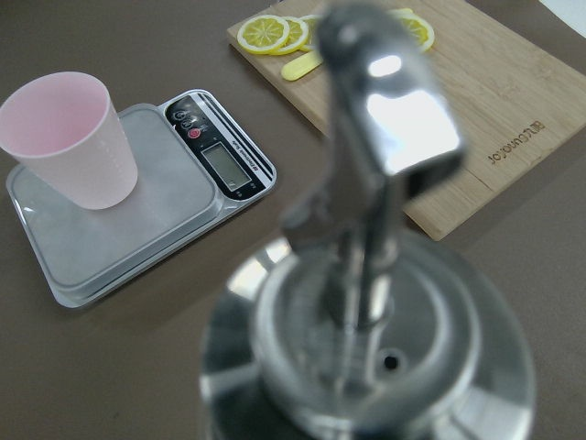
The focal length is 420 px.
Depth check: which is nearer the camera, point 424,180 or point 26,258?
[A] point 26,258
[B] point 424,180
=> B
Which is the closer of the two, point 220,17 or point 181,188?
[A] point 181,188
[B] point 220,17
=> A
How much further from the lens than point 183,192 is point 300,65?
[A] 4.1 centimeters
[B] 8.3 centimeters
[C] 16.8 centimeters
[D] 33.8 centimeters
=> B
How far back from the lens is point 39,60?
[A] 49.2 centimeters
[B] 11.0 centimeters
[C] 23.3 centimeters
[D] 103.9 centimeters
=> A
